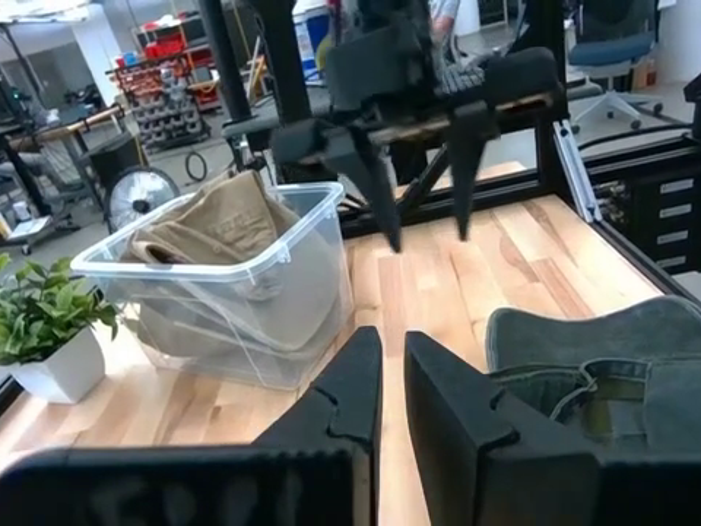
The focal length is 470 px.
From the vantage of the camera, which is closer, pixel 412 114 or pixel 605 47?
pixel 412 114

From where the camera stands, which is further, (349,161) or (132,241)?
(132,241)

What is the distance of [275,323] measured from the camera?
475 mm

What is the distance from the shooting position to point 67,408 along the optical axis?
0.575 meters

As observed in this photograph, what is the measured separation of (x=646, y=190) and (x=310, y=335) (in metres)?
0.741

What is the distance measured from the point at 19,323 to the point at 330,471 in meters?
0.579

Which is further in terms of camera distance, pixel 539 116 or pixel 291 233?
pixel 539 116

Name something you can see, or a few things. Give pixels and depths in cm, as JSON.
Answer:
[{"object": "plant", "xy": [21, 313], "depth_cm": 51.9}]

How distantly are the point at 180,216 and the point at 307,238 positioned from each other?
0.541ft

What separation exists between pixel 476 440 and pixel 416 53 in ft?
0.821

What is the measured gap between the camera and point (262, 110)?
103.4 cm

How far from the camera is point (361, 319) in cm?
62.7

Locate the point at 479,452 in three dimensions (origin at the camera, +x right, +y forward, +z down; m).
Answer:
(0.017, 0.060, 0.024)

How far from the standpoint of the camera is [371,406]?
0.229ft

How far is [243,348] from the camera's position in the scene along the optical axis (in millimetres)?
506

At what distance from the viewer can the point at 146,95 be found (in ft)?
15.375

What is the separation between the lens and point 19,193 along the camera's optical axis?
13.555ft

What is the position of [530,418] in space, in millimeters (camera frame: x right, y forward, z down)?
(25, 66, 22)
